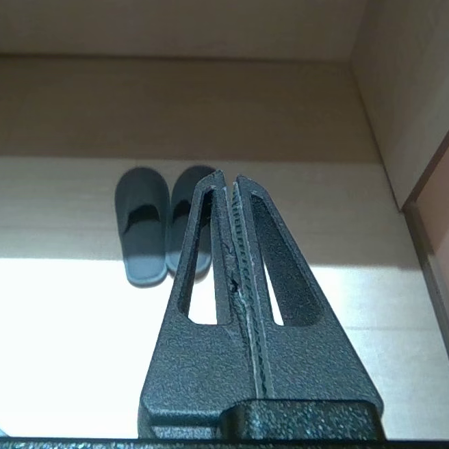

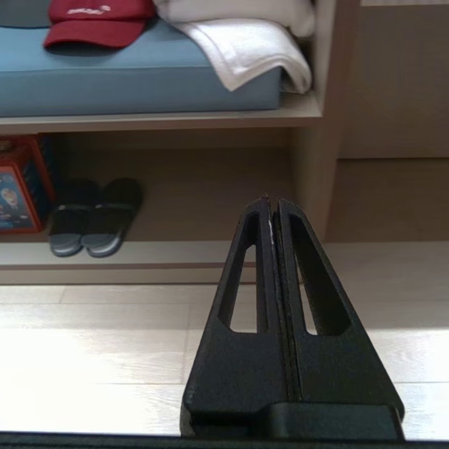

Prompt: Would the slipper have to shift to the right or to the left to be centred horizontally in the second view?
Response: right

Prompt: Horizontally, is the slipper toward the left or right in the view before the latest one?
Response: left

